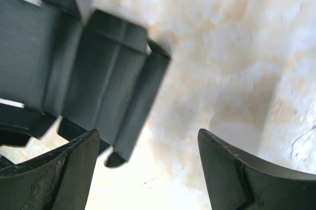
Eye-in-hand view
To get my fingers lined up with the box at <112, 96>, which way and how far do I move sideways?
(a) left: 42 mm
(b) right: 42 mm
a
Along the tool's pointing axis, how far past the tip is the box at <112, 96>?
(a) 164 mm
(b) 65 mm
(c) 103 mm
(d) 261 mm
b
